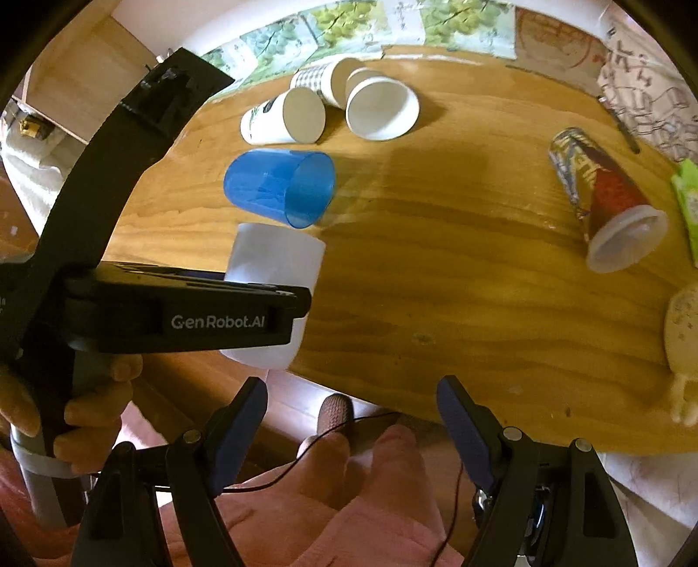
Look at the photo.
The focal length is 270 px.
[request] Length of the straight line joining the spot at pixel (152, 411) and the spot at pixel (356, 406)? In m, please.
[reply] 0.984 m
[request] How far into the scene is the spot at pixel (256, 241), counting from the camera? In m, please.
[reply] 0.146 m
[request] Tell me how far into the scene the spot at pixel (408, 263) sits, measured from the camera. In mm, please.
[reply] 207 mm
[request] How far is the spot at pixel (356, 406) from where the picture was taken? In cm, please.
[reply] 92.0 cm
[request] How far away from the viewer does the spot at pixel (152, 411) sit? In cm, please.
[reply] 95.5 cm
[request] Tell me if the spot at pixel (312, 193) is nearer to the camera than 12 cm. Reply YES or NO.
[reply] NO
